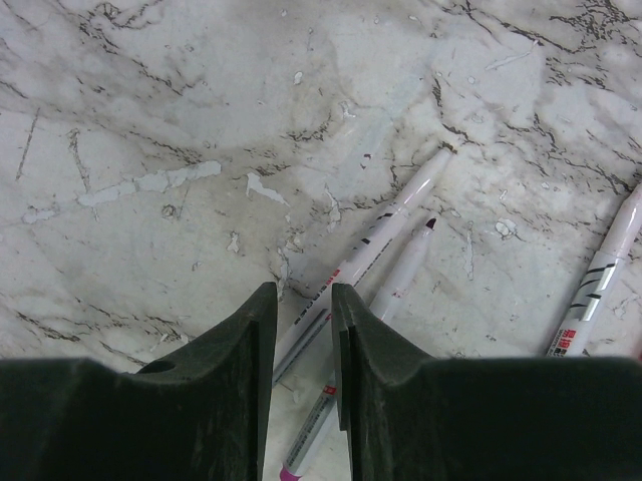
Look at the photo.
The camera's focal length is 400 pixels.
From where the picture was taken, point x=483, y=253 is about 157 mm away.
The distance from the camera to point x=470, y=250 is 157 mm.
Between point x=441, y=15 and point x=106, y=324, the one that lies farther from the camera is point x=106, y=324.
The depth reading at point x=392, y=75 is 147 mm.
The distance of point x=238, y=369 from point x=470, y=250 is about 111 mm.
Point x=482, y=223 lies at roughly 155 mm from the camera.
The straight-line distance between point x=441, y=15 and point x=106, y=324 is 186 mm.
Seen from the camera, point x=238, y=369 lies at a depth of 79 mm.
